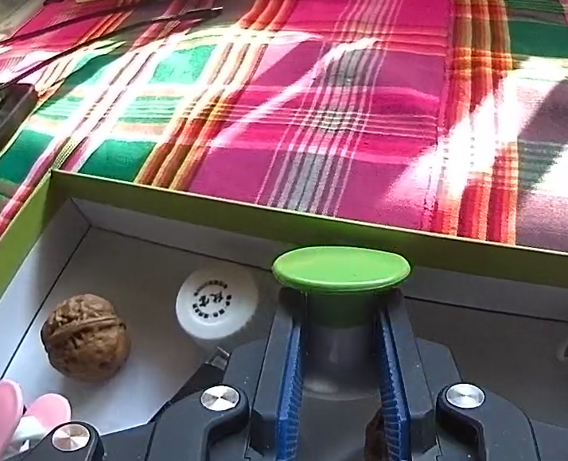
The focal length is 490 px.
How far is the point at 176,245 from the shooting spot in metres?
0.175

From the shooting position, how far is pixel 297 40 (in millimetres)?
247

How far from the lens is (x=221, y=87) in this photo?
0.782ft

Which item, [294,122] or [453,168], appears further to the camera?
[294,122]

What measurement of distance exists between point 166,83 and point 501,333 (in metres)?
0.209

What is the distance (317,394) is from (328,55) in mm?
174

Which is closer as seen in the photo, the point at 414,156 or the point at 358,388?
the point at 358,388

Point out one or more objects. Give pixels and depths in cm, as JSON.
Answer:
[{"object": "white round cap", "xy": [217, 307], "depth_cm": 14.2}, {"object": "walnut", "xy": [86, 333], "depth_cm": 14.4}, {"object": "green cap", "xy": [340, 269], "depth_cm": 11.3}]

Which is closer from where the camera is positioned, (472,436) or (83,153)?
(472,436)

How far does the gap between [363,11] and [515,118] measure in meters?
0.120

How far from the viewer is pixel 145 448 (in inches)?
2.98

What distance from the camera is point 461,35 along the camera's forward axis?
22.9 cm

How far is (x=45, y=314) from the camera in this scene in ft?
0.583

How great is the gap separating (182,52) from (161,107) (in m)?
0.052

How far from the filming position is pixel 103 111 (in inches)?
10.04

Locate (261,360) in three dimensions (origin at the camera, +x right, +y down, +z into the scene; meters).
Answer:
(-0.005, 0.026, 0.096)

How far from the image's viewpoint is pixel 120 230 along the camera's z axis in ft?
0.616

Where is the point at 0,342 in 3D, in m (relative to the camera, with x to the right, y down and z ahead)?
(-0.109, 0.045, 0.162)
